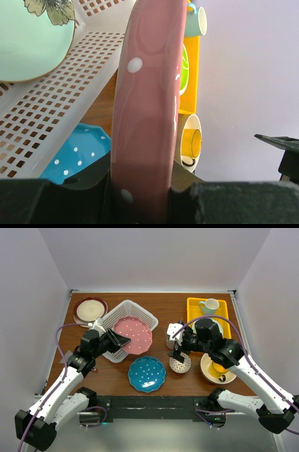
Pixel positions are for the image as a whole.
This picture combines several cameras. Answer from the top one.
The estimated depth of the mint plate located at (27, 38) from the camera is 248 mm.
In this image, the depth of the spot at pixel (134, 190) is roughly 70 mm.
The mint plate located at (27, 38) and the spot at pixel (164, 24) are 249 mm apart.
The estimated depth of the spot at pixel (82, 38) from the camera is 316 mm.
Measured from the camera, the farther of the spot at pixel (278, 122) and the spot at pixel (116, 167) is the spot at pixel (278, 122).
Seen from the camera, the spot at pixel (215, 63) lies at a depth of 808 mm.
